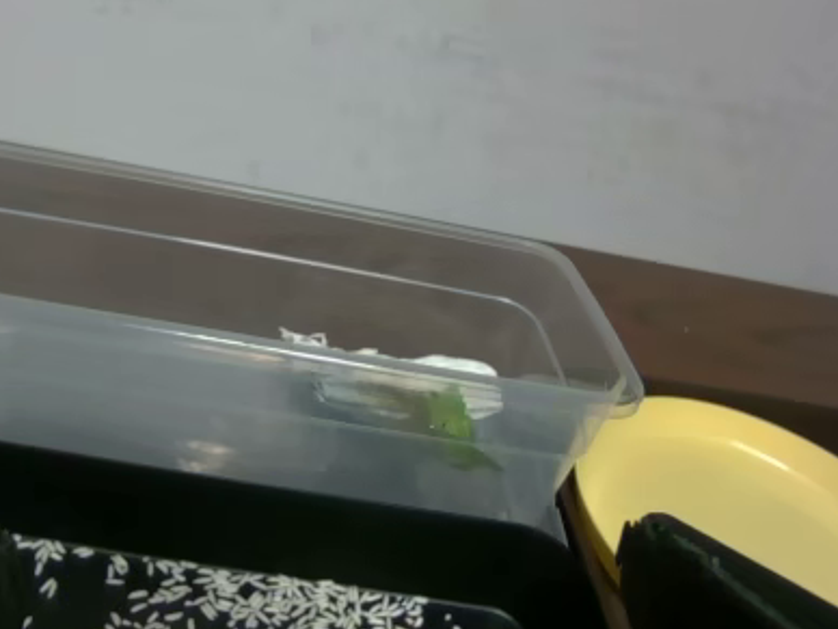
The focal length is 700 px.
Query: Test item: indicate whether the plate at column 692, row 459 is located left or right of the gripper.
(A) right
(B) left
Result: A
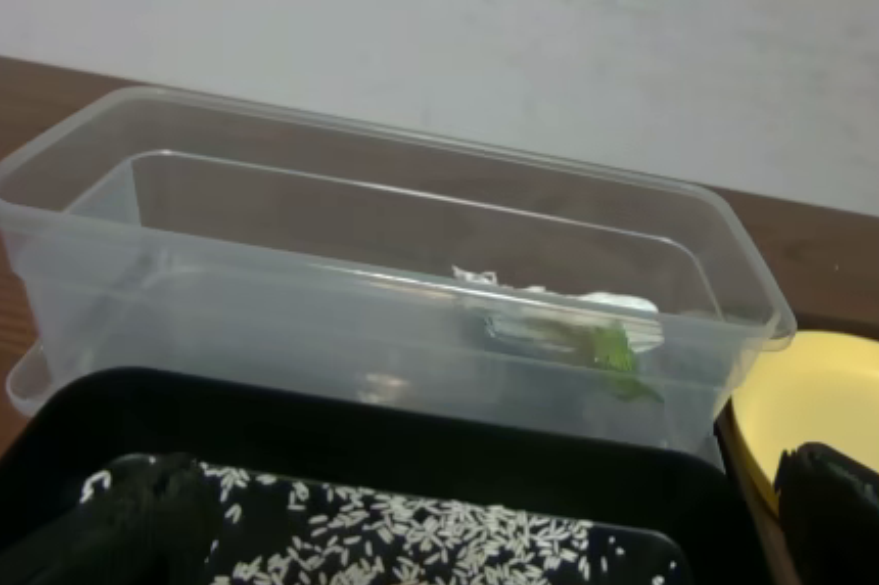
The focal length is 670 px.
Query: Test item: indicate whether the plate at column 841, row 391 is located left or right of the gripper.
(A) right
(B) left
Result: A
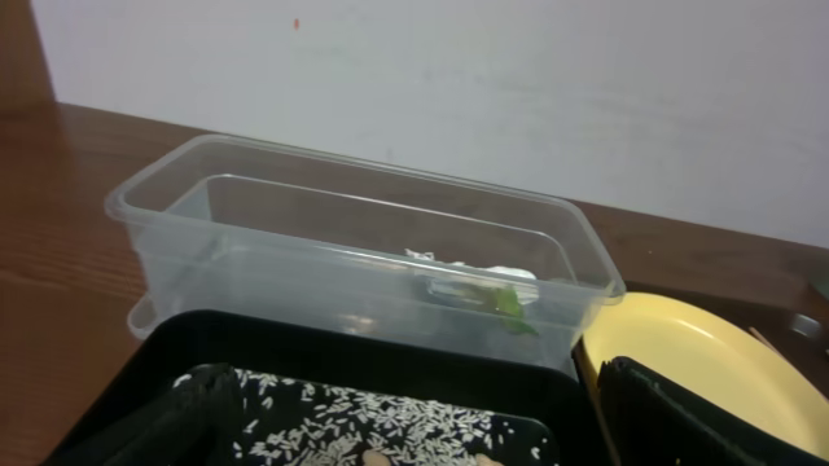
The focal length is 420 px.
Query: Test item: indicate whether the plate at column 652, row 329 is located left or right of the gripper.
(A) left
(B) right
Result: B
